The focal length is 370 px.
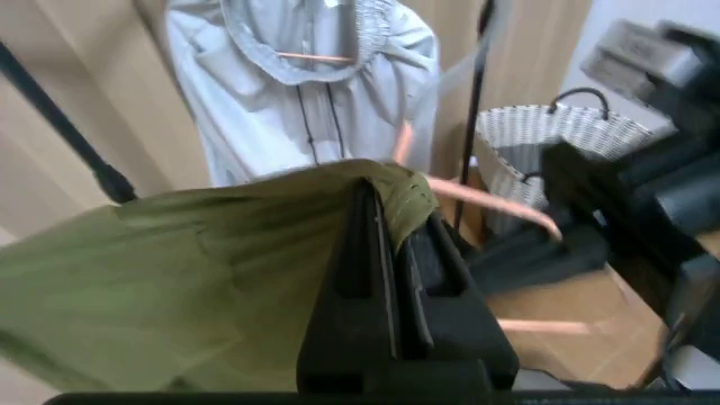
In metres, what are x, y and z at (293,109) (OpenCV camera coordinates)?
(-0.116, -0.156, 0.634)

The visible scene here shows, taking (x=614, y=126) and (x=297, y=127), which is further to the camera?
(x=614, y=126)

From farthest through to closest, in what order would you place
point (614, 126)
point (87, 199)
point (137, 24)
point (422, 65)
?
point (614, 126) > point (87, 199) > point (137, 24) > point (422, 65)

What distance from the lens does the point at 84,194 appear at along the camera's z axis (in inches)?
31.05

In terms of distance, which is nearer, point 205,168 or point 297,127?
point 297,127

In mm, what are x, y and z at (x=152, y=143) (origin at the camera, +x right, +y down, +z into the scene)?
(-465, -126, 815)

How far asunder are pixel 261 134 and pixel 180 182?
334mm

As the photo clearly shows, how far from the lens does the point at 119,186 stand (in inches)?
21.57

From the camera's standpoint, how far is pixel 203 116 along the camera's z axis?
2.291 feet

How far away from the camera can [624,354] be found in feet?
3.45

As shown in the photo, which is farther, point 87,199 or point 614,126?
point 614,126

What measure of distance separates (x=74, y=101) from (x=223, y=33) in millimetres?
337

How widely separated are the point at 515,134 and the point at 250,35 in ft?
3.14

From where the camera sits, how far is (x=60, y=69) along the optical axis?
632mm

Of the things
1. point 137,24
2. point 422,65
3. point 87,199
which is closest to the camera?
point 422,65

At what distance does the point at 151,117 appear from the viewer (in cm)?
76.2

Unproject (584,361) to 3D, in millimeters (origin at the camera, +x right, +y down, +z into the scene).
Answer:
(638, 463, 1045)

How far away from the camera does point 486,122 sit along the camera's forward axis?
3.904 feet

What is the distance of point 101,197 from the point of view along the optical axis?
0.79 meters

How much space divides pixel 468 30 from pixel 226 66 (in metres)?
0.74

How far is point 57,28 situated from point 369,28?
54.5 cm

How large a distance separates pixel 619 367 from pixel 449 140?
863 millimetres

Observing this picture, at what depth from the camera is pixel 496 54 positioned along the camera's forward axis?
116.3 cm
